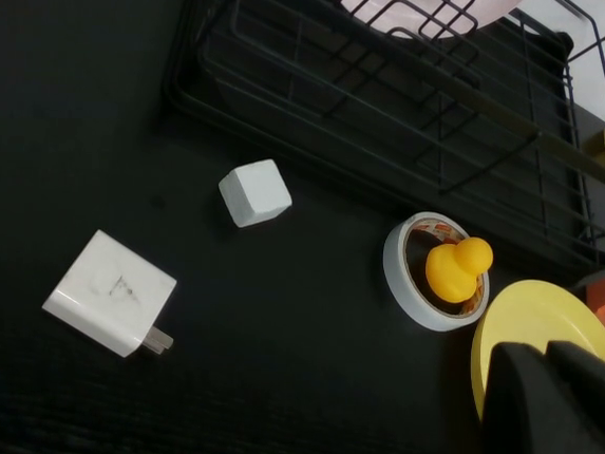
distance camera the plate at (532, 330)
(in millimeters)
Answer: Approximately 547 mm.
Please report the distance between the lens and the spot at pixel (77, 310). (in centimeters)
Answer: 33.5 cm.
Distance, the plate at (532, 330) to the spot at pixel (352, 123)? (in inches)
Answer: I'd say 9.2 in.
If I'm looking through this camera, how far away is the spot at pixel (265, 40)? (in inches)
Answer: Looks like 20.3 in.
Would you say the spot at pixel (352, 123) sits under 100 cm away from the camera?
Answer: yes
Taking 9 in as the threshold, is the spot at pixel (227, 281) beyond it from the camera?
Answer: yes
